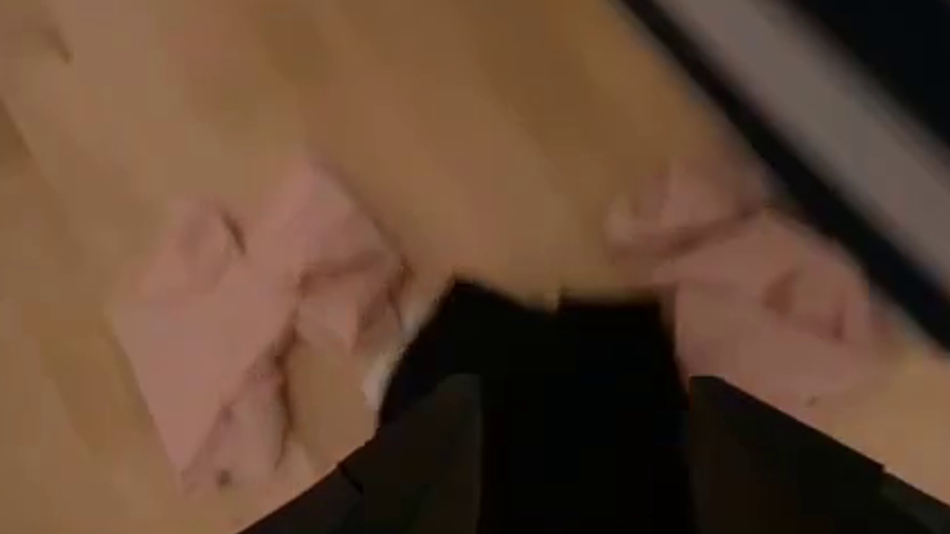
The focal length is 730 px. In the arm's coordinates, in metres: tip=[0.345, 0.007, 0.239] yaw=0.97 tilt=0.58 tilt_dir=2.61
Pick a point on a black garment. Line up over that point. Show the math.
Black garment: at (554, 431)
Going straight down, the gripper lands at: (558, 428)
Gap right in the picture ≈ -0.002 m
Gap up in the picture ≈ -0.001 m
Picture right, in the arm's axes = (cos(yaw), sin(yaw)) = (cos(0.97), sin(0.97)) = (0.565, 0.825)
Picture up, in the arm's axes = (-sin(yaw), cos(yaw)) = (-0.825, 0.565)
Move = gap right × picture right + gap up × picture up = -0.002 × (0.565, 0.825) + (-0.001) × (-0.825, 0.565) = (0.000, -0.002) m
Goal = tip + move = (0.345, 0.007) + (0.000, -0.002) = (0.345, 0.005) m
Distance to move = √(0.000² + (-0.002)²) = 0.002 m
Lined up to begin with (within 0.02 m)? 0.002 < 0.02, so yes
